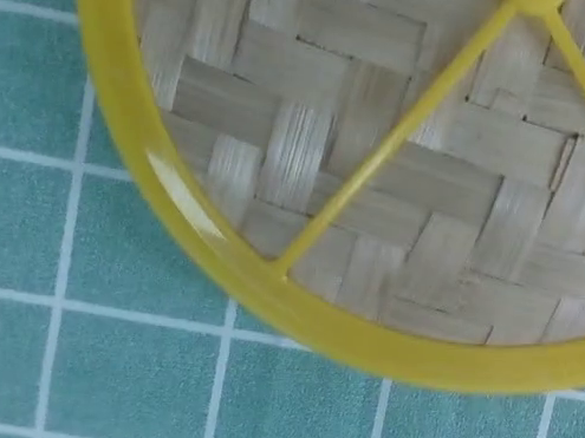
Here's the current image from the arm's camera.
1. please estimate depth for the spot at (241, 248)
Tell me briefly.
It's roughly 11.2 in from the lens.
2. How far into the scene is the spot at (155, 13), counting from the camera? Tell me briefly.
Roughly 10.6 in.
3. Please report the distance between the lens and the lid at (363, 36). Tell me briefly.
Looks like 10.1 in.
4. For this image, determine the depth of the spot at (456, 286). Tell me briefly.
Roughly 11.0 in from the viewpoint.
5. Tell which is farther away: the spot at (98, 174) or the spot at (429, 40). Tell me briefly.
I think the spot at (98, 174).
